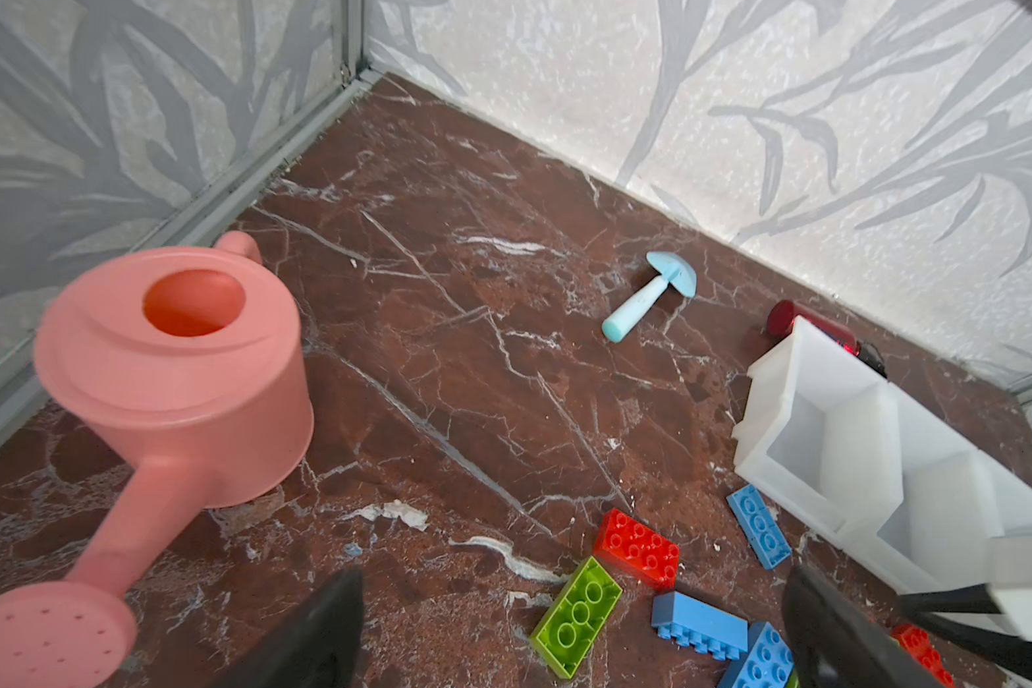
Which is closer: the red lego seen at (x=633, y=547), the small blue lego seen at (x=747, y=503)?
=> The red lego, by the look of it.
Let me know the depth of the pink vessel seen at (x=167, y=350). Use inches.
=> Roughly 7.8 inches from the viewpoint.
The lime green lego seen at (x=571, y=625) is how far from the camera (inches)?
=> It's 11.8 inches away.
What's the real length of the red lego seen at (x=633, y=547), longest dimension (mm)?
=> Probably 67 millimeters.
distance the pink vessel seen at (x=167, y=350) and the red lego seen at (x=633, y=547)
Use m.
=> It's about 0.307 meters.
